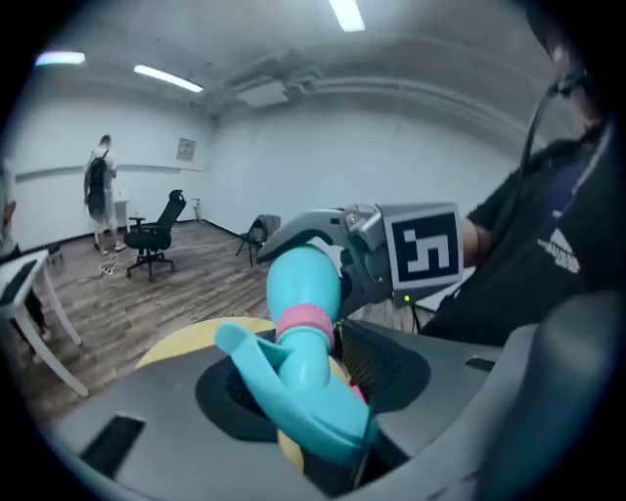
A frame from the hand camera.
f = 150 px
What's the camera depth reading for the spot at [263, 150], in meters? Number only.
2.86
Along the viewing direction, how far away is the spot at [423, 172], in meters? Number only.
1.82
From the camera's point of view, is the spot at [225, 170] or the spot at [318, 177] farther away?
spot at [225, 170]
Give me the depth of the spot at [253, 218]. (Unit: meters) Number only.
3.29
